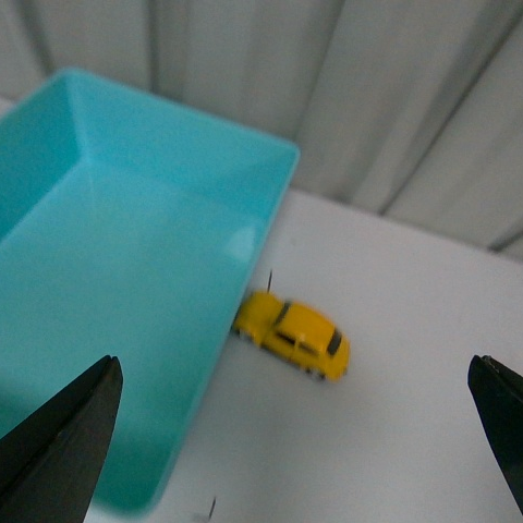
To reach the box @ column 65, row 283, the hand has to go left.
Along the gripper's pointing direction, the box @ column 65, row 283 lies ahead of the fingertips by 24.8 cm.
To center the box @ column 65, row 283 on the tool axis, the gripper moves 17.2 cm to the left and 13.5 cm down.
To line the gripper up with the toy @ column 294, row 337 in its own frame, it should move 2.7 cm to the right and 15.6 cm down.
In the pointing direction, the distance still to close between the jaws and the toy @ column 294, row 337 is 20.0 cm.
